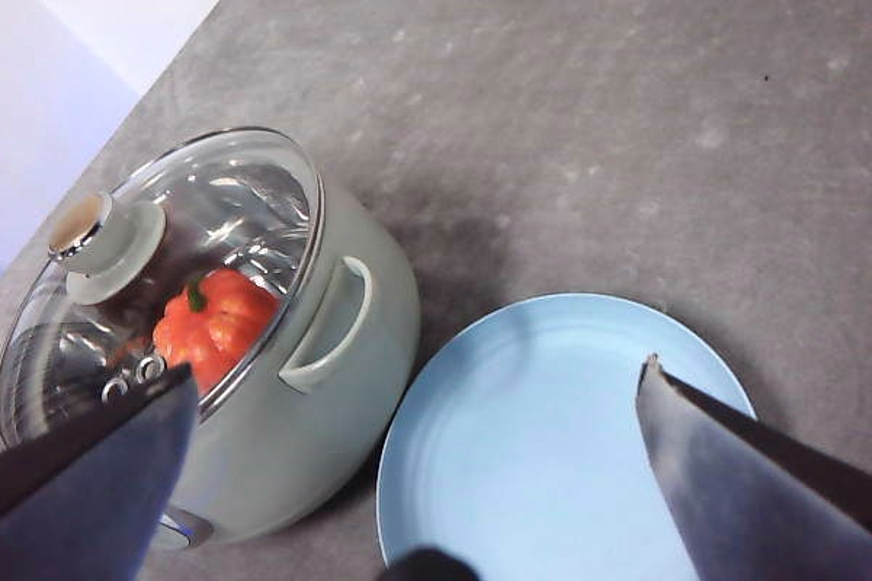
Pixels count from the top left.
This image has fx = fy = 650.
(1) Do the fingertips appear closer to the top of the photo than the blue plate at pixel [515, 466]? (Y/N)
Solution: Y.
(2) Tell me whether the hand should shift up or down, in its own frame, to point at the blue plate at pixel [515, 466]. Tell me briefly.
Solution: Move the gripper down.
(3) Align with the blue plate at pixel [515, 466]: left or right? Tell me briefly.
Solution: Right, no doubt.
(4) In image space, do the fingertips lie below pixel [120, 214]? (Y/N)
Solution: Y.
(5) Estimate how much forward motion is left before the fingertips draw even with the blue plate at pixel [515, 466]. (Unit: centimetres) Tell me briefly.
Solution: The blue plate at pixel [515, 466] is 18.4 centimetres ahead.
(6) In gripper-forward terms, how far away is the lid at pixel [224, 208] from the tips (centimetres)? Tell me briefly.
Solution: 33.7 centimetres.
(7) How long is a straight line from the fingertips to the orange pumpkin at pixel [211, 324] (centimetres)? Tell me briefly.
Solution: approx 29.5 centimetres
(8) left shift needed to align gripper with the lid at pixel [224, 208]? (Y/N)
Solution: Y
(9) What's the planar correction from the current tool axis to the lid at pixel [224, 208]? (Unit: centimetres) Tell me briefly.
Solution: The gripper should go 13.9 centimetres left and 6.8 centimetres down.
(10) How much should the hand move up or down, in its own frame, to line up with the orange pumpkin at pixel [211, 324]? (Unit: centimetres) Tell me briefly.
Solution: Shift 11.3 centimetres down.
